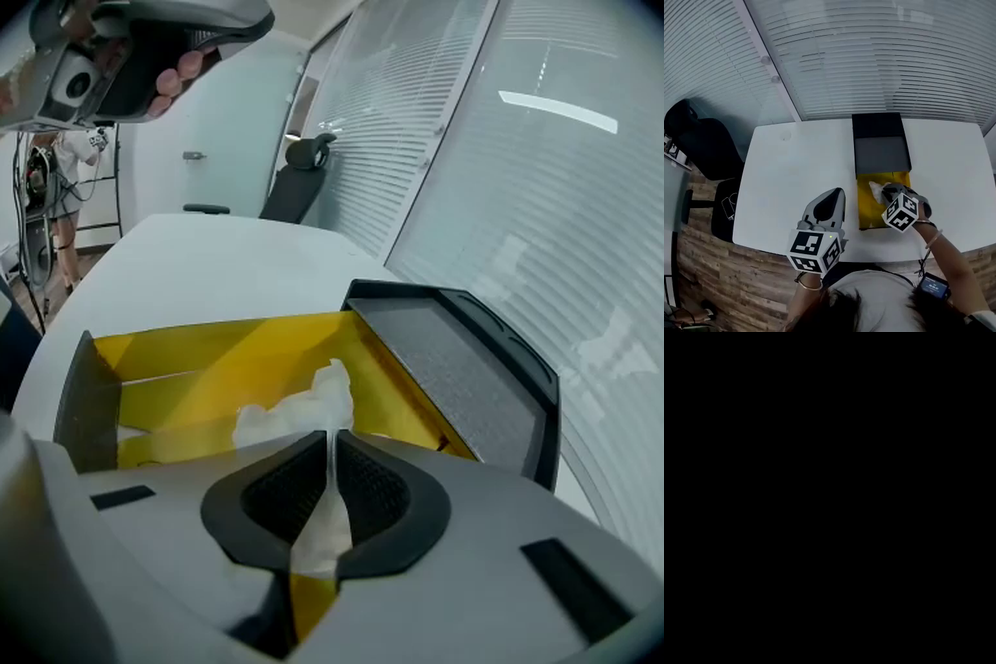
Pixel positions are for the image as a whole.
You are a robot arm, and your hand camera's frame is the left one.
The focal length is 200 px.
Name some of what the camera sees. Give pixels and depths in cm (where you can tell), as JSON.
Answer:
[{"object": "white crumpled paper", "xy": [293, 413], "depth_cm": 11.8}, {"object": "open box", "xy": [205, 353]}]

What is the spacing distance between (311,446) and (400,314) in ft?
0.467

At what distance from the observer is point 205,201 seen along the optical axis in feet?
4.854

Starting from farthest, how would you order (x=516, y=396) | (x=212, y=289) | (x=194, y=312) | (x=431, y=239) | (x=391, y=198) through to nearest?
(x=391, y=198) > (x=431, y=239) > (x=212, y=289) > (x=194, y=312) > (x=516, y=396)

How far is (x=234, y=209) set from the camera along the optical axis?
1669mm

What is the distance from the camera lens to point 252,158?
1427mm

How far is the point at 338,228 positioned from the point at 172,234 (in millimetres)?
543

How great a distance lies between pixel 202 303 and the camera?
0.211 m

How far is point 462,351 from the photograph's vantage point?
0.550 ft

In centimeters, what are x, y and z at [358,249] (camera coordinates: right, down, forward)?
(7.8, -24.4, 55.1)

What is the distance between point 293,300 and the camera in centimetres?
26.7

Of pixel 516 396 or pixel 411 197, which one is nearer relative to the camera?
pixel 516 396

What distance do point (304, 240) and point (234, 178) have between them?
1808 millimetres

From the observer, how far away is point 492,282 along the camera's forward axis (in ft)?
0.935

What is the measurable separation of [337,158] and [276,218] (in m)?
0.356

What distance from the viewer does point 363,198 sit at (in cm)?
55.1

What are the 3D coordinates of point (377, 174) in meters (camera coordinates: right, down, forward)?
(0.134, -0.473, 0.485)

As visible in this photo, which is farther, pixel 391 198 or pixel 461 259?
pixel 391 198
